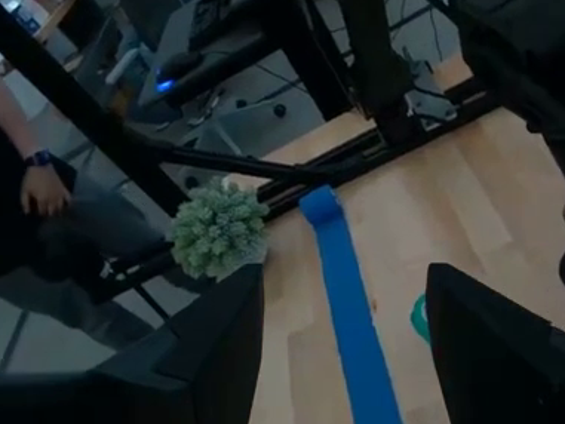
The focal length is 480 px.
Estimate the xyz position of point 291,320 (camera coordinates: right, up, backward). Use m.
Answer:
(0.012, -0.148, -0.654)

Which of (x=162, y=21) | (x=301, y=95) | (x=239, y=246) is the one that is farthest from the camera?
(x=301, y=95)

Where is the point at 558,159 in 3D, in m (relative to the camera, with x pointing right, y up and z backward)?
(0.144, 0.028, -0.245)

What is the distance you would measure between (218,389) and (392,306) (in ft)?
1.77

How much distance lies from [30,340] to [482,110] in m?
2.56

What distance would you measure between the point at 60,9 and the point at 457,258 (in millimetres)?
2941

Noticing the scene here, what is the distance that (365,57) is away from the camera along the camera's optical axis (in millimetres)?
563

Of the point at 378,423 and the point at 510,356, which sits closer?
the point at 510,356

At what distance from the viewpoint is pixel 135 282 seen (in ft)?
2.99

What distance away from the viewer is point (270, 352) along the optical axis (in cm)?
63.8

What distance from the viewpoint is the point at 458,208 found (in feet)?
2.05

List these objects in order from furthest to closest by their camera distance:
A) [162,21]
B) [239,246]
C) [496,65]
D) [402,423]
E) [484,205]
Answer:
[162,21] → [239,246] → [484,205] → [402,423] → [496,65]

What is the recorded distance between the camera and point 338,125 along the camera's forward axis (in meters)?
0.88

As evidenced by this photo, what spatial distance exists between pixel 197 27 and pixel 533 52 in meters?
1.09

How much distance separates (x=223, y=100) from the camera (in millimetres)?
2961

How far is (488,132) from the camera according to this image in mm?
685

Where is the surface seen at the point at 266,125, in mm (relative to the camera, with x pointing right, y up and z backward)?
(-88, 470, -2580)

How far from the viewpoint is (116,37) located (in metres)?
3.23

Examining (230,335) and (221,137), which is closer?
(230,335)

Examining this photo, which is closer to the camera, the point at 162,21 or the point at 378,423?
the point at 378,423

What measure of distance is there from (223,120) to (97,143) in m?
2.14

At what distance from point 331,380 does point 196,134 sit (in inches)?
94.45

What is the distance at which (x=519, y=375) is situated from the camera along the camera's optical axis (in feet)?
0.21
